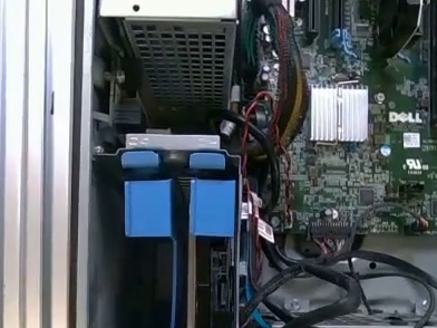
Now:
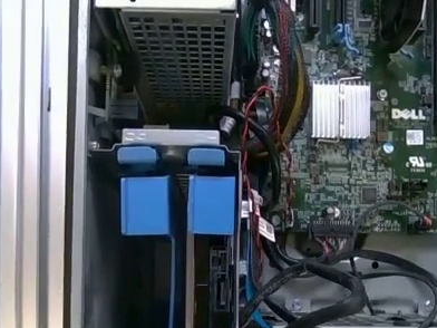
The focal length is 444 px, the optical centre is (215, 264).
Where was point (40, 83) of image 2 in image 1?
[44, 87]
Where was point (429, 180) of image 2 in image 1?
[426, 182]
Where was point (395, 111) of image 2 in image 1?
[392, 114]
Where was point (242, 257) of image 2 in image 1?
[242, 258]
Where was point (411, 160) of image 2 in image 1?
[408, 162]
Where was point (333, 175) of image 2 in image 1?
[331, 177]
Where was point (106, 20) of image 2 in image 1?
[110, 28]
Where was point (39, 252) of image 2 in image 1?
[43, 253]
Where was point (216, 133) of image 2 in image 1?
[217, 138]
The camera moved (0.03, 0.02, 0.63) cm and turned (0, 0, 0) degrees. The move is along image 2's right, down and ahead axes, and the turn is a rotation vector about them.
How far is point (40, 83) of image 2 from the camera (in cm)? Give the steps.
Same point in image 1: (44, 87)
Lens distortion: small
Corrected for the turn = (44, 87) rotated by (0, 0, 0) degrees = (44, 87)
Disparity in x = 44 - 40 = 4 px, too small to triangulate
Depth by eye ≈ 35.9 cm
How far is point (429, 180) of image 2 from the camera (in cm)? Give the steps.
Same point in image 1: (426, 182)
Lens distortion: small
Corrected for the turn = (426, 182) rotated by (0, 0, 0) degrees = (426, 182)
Disparity in x = 426 - 429 = -3 px, too small to triangulate
Depth by eye ≈ 34.1 cm
